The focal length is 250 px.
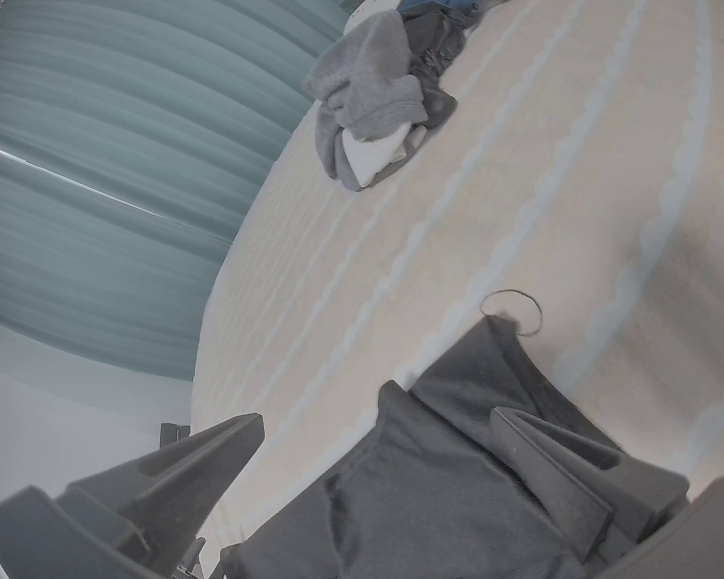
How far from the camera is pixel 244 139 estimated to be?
1.175 meters

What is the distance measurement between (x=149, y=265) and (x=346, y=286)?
1.715 metres

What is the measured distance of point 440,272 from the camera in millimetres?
186

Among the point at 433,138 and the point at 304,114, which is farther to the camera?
the point at 304,114

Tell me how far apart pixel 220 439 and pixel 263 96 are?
5.102 ft

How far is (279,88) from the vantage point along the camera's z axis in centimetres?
107.9

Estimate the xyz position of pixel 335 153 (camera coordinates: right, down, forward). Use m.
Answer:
(-0.039, -0.196, 0.331)

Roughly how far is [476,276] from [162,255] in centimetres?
179.3

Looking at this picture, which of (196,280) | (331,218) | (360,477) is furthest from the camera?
(196,280)

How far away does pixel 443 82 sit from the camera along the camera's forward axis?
0.851ft

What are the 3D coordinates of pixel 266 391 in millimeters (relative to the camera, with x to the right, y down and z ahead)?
(-152, 161, 365)

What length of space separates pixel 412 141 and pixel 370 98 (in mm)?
67

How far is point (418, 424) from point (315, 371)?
152 millimetres

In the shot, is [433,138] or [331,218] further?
[331,218]

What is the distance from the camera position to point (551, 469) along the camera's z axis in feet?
0.156

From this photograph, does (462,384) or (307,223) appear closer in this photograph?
(462,384)

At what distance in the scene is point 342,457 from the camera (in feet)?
0.661

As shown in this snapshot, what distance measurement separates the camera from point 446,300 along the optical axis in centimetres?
17.5

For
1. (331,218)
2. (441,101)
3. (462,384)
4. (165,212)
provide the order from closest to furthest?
(462,384) → (441,101) → (331,218) → (165,212)

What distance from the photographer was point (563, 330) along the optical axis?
0.362 ft

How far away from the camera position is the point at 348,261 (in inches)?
11.35

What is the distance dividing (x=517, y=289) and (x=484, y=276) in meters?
0.025

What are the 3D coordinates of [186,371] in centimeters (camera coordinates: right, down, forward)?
(-161.8, 74.7, 193.9)
